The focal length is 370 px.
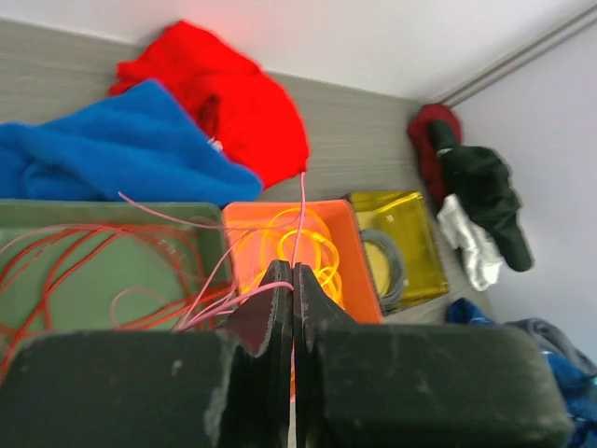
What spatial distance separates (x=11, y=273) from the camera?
0.29 metres

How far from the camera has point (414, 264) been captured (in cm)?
60.0

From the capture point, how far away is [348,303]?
47.9cm

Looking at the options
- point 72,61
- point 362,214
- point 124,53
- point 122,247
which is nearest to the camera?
point 122,247

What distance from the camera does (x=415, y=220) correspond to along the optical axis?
1.970 feet

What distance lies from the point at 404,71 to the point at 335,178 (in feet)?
0.87

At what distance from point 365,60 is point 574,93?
0.38 metres

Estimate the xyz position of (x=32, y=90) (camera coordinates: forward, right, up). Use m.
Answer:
(0.340, -0.251, 0.128)

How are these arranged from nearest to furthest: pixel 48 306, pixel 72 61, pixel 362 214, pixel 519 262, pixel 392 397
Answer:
pixel 392 397 < pixel 48 306 < pixel 72 61 < pixel 362 214 < pixel 519 262

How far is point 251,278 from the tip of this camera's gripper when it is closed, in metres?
0.27

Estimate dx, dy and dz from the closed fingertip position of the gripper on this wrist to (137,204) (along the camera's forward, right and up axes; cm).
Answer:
(16.1, -13.4, 3.6)

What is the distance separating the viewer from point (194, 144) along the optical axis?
0.36 metres

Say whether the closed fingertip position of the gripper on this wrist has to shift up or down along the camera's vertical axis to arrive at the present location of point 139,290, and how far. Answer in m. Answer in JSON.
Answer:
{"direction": "down", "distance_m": 0.043}

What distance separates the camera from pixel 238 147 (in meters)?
0.40

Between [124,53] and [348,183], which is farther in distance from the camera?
[348,183]

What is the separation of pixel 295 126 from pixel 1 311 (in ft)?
1.19

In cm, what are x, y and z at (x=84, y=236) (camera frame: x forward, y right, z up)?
(32.8, -19.4, -1.0)

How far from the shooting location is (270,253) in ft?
1.45

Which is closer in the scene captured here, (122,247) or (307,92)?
(122,247)

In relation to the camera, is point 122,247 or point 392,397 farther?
point 122,247

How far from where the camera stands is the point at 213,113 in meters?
0.37

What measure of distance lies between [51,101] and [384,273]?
465 millimetres

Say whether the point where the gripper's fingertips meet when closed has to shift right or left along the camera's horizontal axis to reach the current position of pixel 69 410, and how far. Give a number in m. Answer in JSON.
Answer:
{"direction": "left", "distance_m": 0.016}

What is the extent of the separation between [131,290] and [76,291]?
46mm

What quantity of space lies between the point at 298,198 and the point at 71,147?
0.28 m

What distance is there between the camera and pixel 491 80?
72.9 cm

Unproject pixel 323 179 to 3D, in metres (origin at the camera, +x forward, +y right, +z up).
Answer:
(0.543, 0.035, 0.068)
